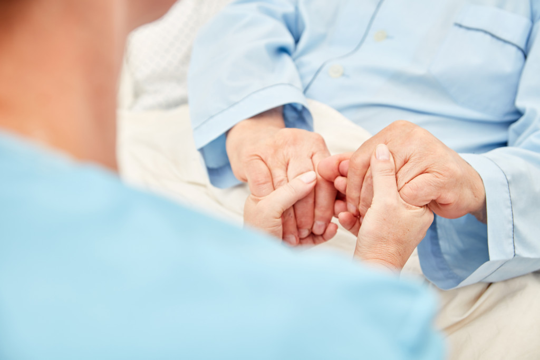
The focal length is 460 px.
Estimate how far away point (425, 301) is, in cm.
21.8
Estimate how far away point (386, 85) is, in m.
0.567
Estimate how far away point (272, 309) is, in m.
0.217
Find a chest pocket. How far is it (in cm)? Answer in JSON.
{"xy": [484, 59], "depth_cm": 53.2}
